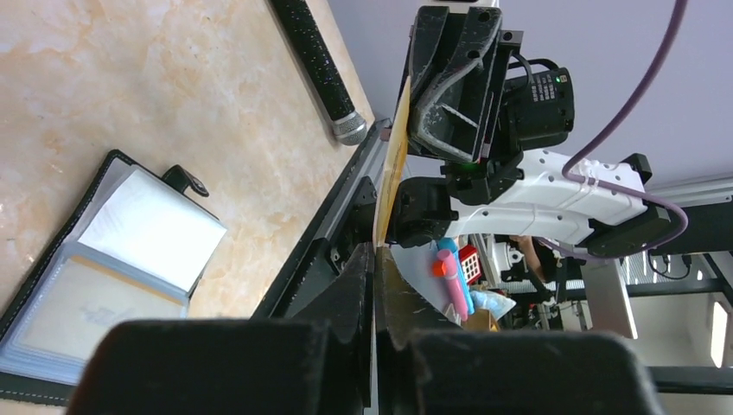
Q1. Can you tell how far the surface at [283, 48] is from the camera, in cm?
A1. 48.5 centimeters

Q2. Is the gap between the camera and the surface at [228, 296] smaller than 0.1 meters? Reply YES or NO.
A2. NO

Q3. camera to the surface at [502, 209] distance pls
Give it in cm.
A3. 47.2 centimeters

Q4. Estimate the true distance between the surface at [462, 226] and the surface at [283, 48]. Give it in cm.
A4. 32.8 centimeters

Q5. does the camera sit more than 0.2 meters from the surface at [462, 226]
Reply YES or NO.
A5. YES

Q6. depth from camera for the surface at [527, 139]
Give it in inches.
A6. 13.4 inches

